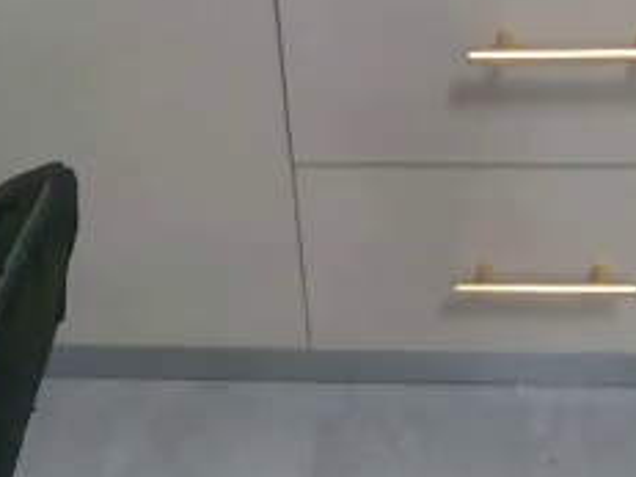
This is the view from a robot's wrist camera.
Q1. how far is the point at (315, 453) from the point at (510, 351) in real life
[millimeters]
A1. 212 millimeters

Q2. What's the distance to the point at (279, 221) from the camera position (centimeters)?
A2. 76.5 centimeters

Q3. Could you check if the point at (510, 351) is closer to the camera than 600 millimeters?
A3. no

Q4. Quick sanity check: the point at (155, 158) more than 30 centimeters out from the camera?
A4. yes

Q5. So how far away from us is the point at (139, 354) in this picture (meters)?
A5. 0.904 meters

